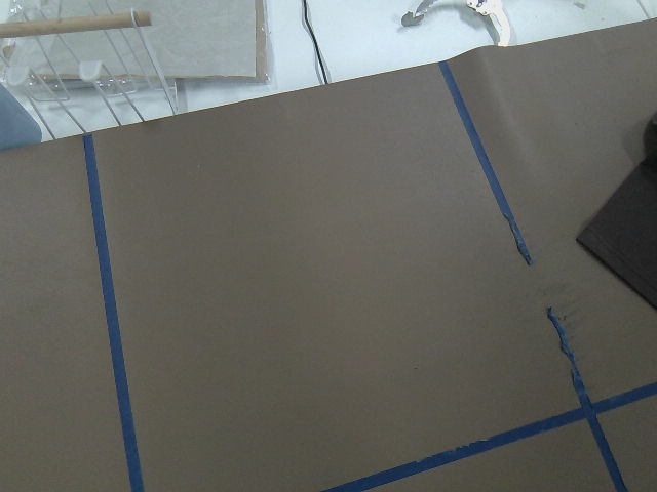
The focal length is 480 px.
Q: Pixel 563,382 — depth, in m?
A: From where the picture was taken, pixel 563,382 is about 0.448 m away.
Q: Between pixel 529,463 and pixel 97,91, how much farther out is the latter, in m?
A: The distance from the camera to pixel 97,91 exceeds that to pixel 529,463 by 0.204 m.
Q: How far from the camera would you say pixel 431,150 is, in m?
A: Pixel 431,150 is at a depth of 0.518 m.
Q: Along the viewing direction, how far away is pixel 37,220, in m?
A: Relative to the camera, pixel 37,220 sits at a depth of 0.470 m.
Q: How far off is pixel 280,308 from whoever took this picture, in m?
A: The camera sees pixel 280,308 at a depth of 0.455 m.
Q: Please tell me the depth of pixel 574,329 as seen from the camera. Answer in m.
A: Looking through the camera, pixel 574,329 is about 0.465 m away.
